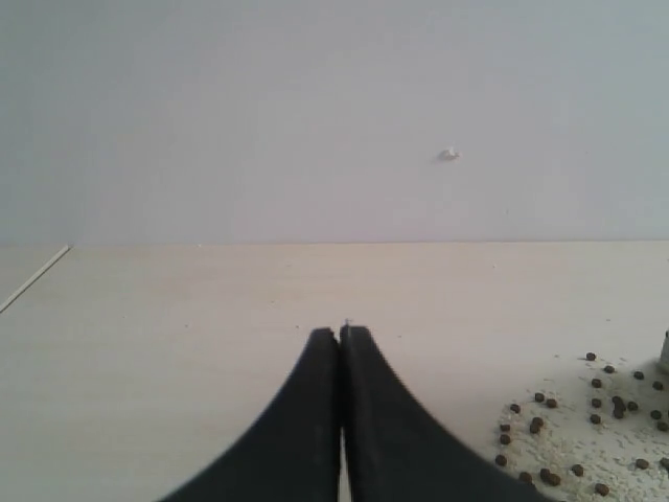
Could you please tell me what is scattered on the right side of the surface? Small dark brown bean-like pieces
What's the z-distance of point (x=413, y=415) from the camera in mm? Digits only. 79
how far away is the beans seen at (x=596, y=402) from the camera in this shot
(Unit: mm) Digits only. 416
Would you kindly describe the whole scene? A pale, mostly empty tabletop stretches back to a plain light grey wall. Small dark brown bean-like pieces are scattered at the lower right, near a greyish object cut off by the right edge. The dark, pointed gripper reaches in from the bottom centre.
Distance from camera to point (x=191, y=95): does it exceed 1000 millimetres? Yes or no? No
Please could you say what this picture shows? It shows a dark gripper over a light tabletop with small dark bean-like pieces scattered on the right and a plain pale wall behind.
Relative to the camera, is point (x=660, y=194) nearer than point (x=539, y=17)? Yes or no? No
